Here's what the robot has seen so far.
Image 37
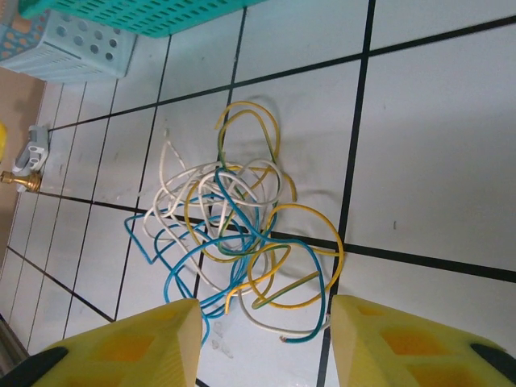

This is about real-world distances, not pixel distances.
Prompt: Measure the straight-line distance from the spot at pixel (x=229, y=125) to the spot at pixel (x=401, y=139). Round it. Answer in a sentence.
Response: The vector from the spot at pixel (x=229, y=125) to the spot at pixel (x=401, y=139) has a length of 12cm.

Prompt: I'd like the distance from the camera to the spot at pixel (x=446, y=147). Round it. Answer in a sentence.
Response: The camera sees the spot at pixel (x=446, y=147) at a depth of 13cm.

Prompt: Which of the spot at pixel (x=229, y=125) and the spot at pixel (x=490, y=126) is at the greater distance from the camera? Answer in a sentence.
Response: Between the spot at pixel (x=229, y=125) and the spot at pixel (x=490, y=126), the one lying at greater depth is the spot at pixel (x=229, y=125).

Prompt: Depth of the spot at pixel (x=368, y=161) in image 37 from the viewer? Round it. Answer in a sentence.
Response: Measured from the camera, the spot at pixel (x=368, y=161) in image 37 is 15cm away.

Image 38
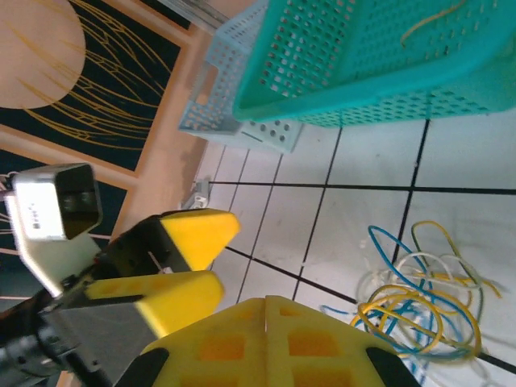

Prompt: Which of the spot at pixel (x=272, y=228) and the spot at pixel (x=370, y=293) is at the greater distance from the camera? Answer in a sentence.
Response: Between the spot at pixel (x=272, y=228) and the spot at pixel (x=370, y=293), the greater distance from the camera belongs to the spot at pixel (x=272, y=228).

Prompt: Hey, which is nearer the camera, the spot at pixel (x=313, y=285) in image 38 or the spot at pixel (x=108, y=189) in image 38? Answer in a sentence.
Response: Between the spot at pixel (x=313, y=285) in image 38 and the spot at pixel (x=108, y=189) in image 38, the one more in the foreground is the spot at pixel (x=313, y=285) in image 38.

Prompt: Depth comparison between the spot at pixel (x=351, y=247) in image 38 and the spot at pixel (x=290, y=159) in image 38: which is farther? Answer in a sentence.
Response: Seen from the camera, of the spot at pixel (x=351, y=247) in image 38 and the spot at pixel (x=290, y=159) in image 38 the further one is the spot at pixel (x=290, y=159) in image 38.

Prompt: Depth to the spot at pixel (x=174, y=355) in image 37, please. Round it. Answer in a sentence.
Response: The camera sees the spot at pixel (x=174, y=355) in image 37 at a depth of 7cm.

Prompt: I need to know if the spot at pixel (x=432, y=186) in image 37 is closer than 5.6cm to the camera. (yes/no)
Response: No

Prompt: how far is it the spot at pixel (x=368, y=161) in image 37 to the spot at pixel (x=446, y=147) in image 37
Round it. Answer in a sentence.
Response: The vector from the spot at pixel (x=368, y=161) in image 37 to the spot at pixel (x=446, y=147) in image 37 has a length of 3cm.

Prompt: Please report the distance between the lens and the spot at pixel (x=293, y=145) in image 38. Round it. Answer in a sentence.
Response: The camera is separated from the spot at pixel (x=293, y=145) in image 38 by 41cm.

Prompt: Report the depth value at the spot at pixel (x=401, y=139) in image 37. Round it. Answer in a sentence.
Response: The distance between the camera and the spot at pixel (x=401, y=139) in image 37 comes out to 15cm.

